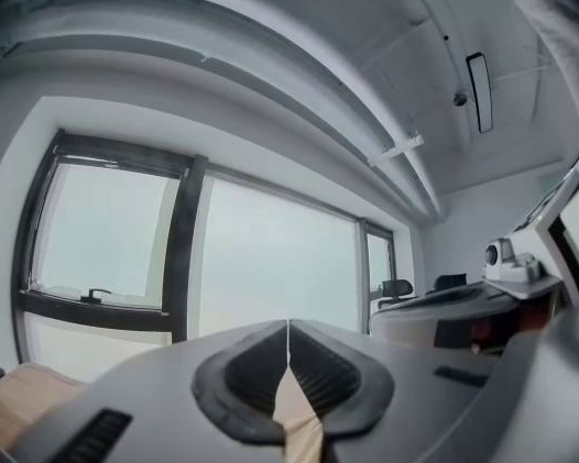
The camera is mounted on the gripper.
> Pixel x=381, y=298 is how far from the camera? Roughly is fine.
Maybe 1.81 metres.
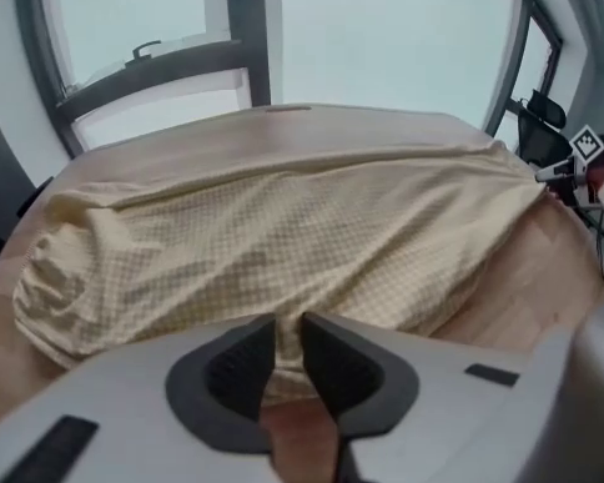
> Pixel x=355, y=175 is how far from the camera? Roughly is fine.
Maybe 0.21 metres.
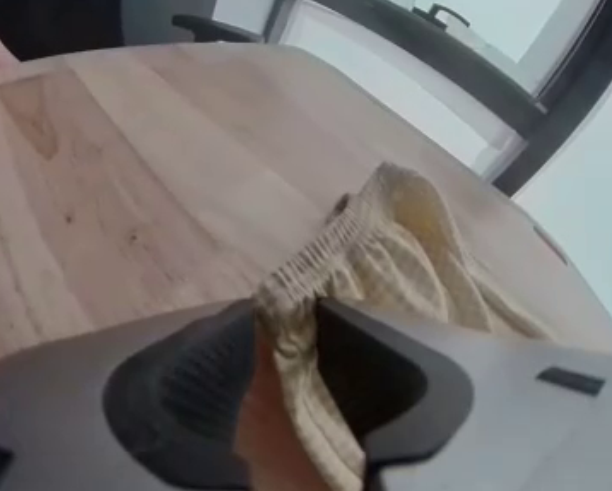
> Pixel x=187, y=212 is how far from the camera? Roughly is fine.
Maybe 0.14 metres.
